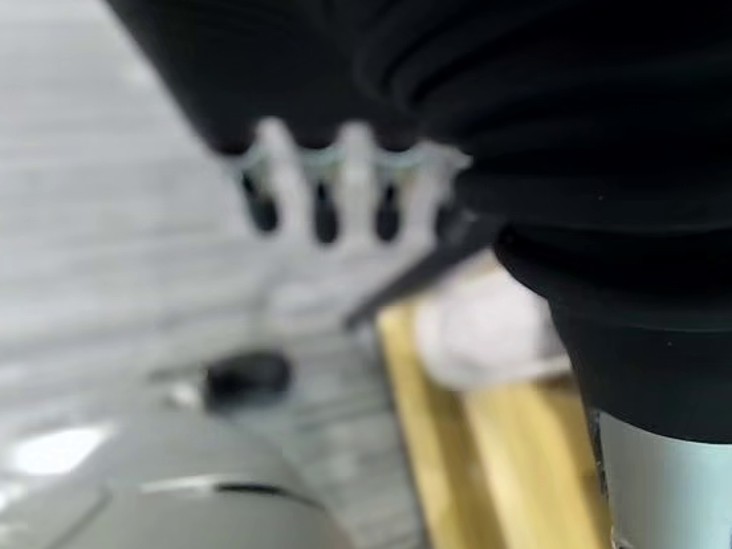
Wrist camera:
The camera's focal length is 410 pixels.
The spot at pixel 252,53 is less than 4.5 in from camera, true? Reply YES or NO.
YES
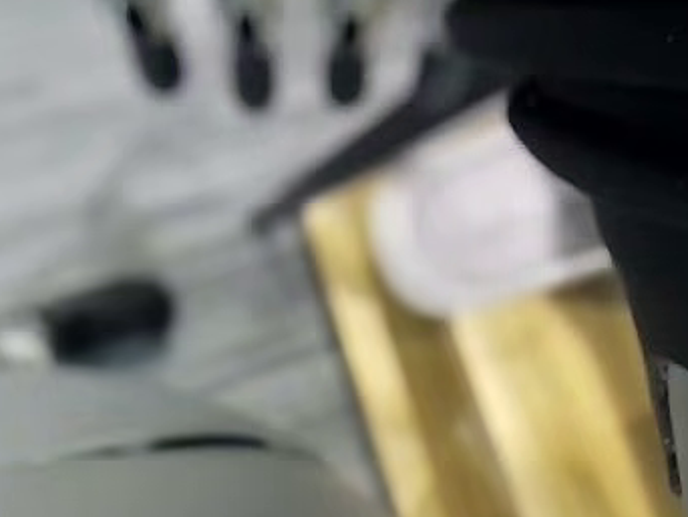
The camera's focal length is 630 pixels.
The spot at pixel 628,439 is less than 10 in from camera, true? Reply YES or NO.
NO
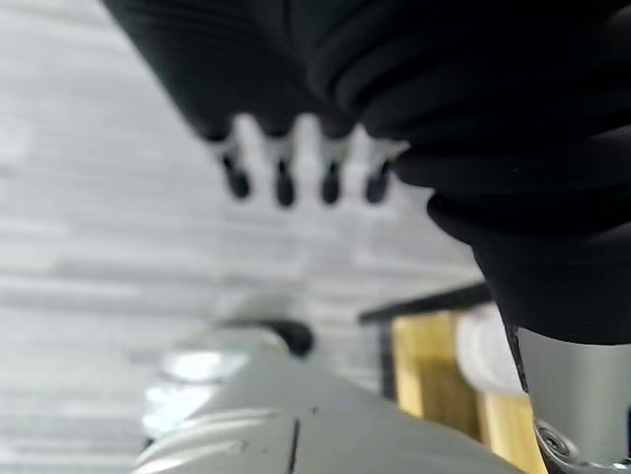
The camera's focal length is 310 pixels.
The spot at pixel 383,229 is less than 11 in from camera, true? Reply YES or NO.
NO
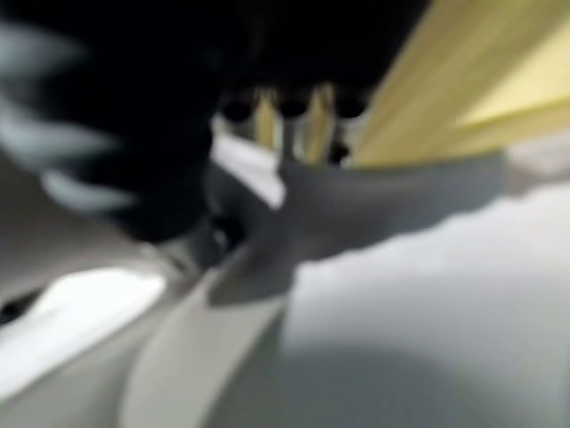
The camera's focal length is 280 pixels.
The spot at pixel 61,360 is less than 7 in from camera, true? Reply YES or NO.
YES
